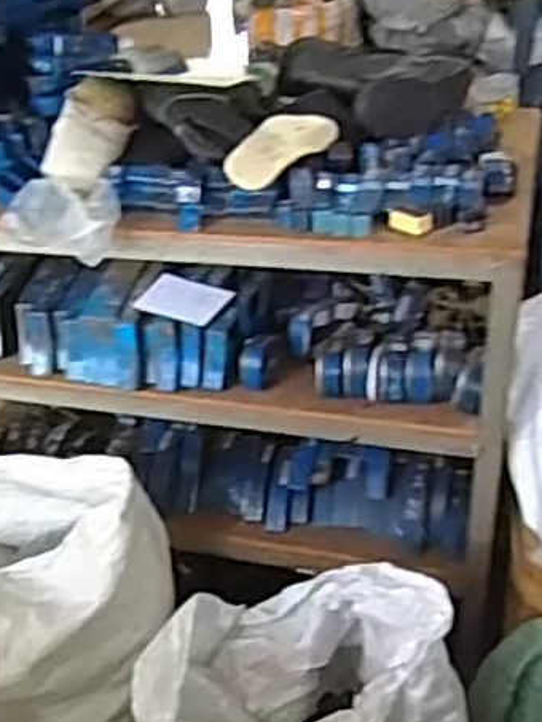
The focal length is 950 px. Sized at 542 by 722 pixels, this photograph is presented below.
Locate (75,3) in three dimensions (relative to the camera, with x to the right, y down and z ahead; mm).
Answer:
(-336, -613, 1627)

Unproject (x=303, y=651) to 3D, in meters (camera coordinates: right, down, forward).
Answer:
(0.051, 0.463, 1.523)

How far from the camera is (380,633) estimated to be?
4.806 ft

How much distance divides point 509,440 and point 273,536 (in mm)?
467

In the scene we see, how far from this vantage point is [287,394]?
150.7 centimetres

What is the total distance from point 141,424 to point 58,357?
37.2 cm

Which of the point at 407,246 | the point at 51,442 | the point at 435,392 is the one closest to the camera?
the point at 407,246

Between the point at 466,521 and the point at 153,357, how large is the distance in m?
0.560

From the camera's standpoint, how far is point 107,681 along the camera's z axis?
1.593 metres

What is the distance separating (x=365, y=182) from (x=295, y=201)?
100mm

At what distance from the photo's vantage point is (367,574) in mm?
1390

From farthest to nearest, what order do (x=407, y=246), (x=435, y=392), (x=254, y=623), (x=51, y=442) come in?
1. (x=51, y=442)
2. (x=254, y=623)
3. (x=435, y=392)
4. (x=407, y=246)

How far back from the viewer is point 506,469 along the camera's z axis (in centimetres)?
143.5

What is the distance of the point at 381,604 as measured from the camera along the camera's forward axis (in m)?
1.365

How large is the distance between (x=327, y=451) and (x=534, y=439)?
0.409m

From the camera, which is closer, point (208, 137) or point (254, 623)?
point (208, 137)

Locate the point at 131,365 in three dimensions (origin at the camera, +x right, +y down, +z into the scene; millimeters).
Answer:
(-225, 8, 1522)

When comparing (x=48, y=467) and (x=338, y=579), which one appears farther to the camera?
(x=48, y=467)

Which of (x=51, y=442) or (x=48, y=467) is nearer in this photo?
(x=48, y=467)

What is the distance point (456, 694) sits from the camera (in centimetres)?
130.6

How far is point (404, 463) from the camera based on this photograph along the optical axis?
64.45 inches

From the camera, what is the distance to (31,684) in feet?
4.841

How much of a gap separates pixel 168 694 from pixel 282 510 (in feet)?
1.289
